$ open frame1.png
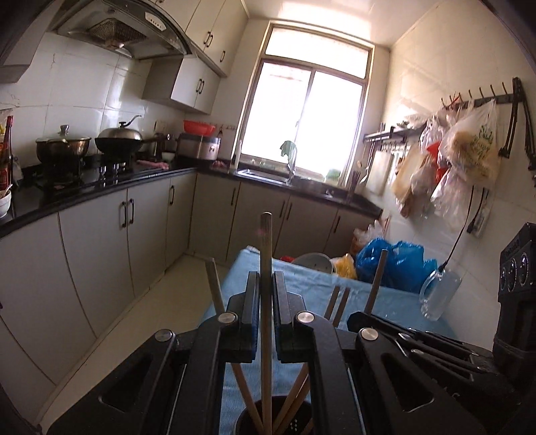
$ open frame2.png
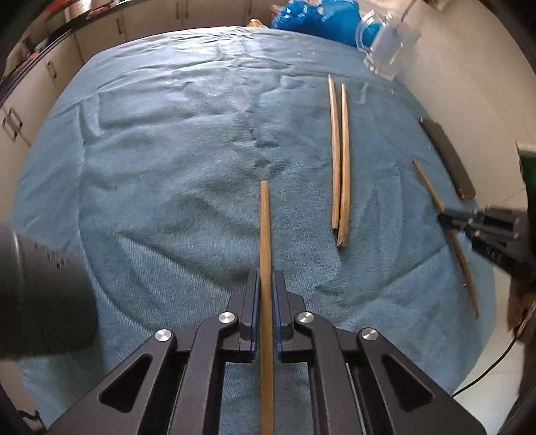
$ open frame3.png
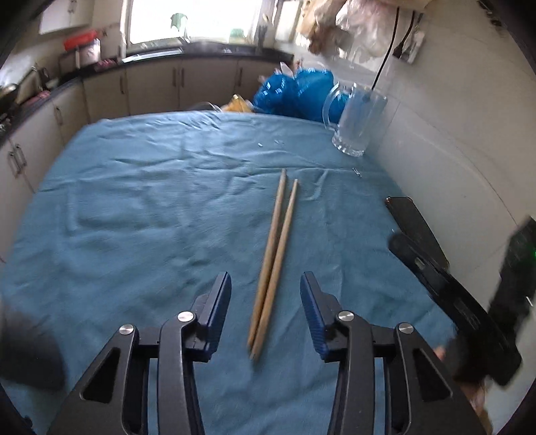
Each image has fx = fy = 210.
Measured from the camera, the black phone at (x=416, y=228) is 0.28 meters away.
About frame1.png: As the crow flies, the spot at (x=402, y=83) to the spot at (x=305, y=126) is 1.07 meters.
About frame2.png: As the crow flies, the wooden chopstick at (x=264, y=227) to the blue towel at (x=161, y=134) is 0.12 meters.
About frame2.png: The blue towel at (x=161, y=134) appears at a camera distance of 0.15 meters.
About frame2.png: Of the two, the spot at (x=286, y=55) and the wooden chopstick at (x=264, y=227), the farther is the spot at (x=286, y=55).
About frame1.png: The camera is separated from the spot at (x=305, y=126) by 1.84 meters.
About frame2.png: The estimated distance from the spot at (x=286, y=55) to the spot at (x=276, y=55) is 0.02 meters.
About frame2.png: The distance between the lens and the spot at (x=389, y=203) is 0.17 meters.
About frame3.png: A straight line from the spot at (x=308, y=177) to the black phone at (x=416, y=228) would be 0.20 meters long.
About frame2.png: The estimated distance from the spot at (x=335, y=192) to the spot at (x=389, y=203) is 0.06 meters.
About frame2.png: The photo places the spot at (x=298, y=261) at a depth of 0.14 meters.
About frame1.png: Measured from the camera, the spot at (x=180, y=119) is 1.74 meters away.
